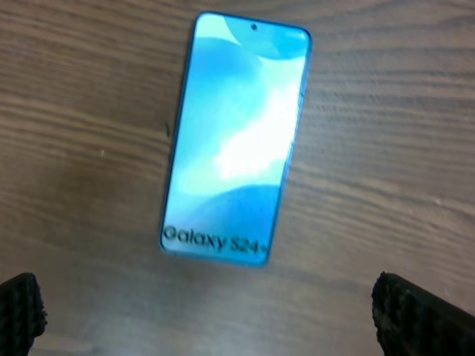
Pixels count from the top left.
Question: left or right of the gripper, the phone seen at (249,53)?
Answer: Right.

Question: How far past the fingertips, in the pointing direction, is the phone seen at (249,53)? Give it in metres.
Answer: 0.143 m.

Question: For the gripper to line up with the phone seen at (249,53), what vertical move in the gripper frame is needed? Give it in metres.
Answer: Up by 0.054 m.

